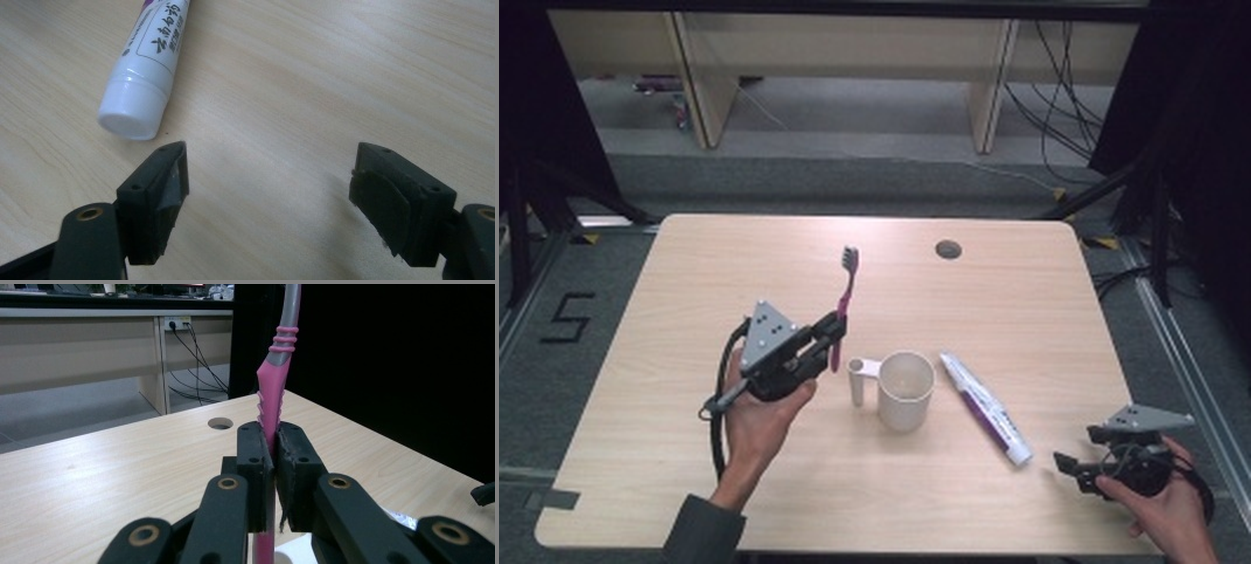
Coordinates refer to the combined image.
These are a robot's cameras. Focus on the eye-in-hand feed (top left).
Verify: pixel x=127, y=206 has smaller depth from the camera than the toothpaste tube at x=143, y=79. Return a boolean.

True

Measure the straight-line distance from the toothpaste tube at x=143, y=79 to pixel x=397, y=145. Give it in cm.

~12.6 cm

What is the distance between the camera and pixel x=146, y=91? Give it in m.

~0.115 m

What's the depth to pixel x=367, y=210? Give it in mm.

~85 mm

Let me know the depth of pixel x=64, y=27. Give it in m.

~0.177 m

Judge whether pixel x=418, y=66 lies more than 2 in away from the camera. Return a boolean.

True

